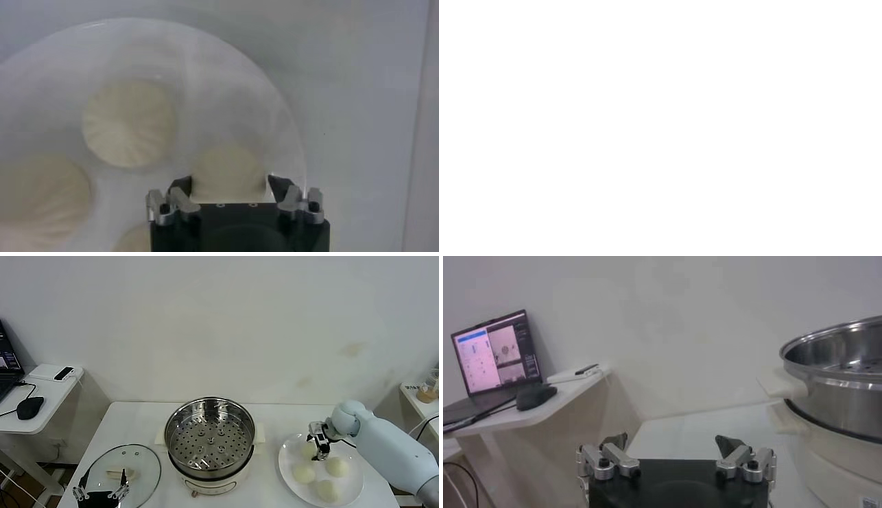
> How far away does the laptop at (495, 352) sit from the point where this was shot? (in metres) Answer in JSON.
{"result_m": 0.779}
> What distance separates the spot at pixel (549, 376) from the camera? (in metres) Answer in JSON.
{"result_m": 0.797}
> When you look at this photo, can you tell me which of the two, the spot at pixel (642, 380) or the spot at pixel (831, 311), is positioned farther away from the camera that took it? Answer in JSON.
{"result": "spot at pixel (642, 380)"}
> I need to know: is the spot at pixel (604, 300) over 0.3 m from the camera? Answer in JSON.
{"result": true}
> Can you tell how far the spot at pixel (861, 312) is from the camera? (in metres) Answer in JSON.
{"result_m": 0.540}
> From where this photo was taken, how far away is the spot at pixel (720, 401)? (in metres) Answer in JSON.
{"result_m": 0.693}
